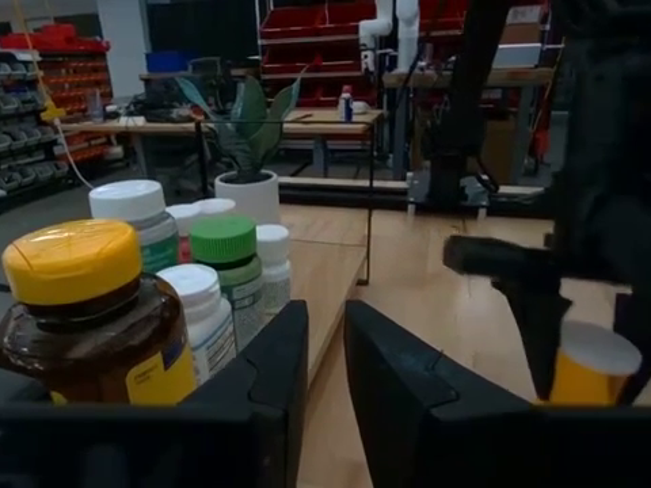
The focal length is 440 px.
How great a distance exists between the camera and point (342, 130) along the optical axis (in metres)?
1.961

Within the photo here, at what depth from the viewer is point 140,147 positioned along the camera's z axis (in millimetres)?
3101

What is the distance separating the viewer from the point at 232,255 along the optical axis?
0.902 ft

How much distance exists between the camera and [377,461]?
0.082m

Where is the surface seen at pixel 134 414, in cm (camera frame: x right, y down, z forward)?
(-1.5, 1.3, 3.3)

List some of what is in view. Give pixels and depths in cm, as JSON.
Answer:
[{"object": "yellow cap", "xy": [75, 263], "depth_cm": 14.3}, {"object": "white cap", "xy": [602, 349], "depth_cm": 27.7}]

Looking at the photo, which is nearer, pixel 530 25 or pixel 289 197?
pixel 289 197

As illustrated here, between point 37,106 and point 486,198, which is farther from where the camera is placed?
point 37,106

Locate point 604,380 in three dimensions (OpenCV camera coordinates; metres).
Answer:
(0.162, 0.080, 0.266)

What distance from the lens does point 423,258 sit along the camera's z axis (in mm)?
577

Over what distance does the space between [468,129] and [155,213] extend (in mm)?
505

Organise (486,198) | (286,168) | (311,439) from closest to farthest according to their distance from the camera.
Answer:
(311,439) → (486,198) → (286,168)

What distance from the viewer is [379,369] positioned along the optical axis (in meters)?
0.079

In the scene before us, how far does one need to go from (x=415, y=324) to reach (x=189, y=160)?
324.8 cm

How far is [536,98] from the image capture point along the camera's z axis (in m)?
2.246

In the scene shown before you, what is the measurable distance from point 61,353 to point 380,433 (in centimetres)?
12.3

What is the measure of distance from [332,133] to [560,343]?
1.805m

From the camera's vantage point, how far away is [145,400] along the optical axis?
0.160m
